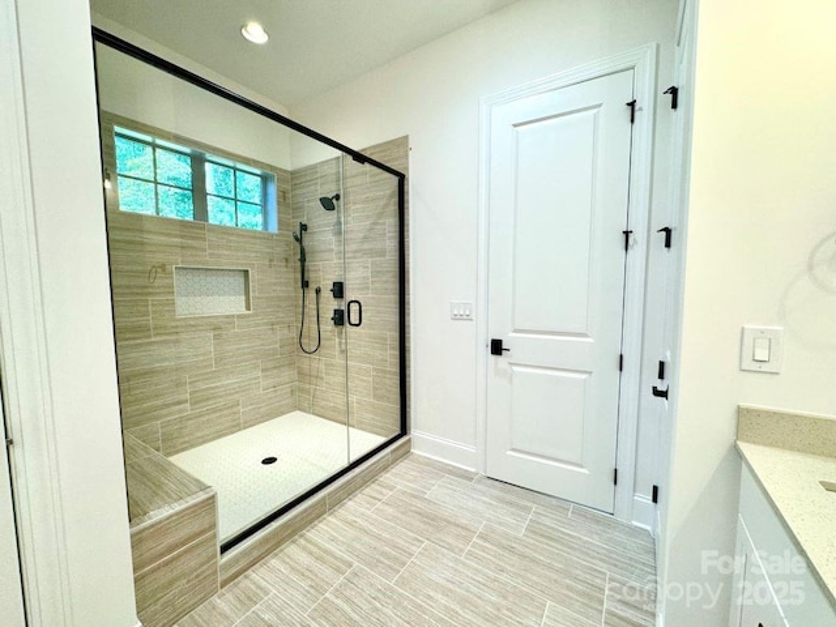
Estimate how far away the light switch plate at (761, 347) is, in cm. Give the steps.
Opposite edges: (761, 326), (761, 373)
Physical size ≈ 12.9 cm
Apparent size = 373 - 326 = 47 px
Focal length ≈ 320 px
Distance = focal length * physical size / apparent size = 320 * 12.9 / 47 = 87.8 cm
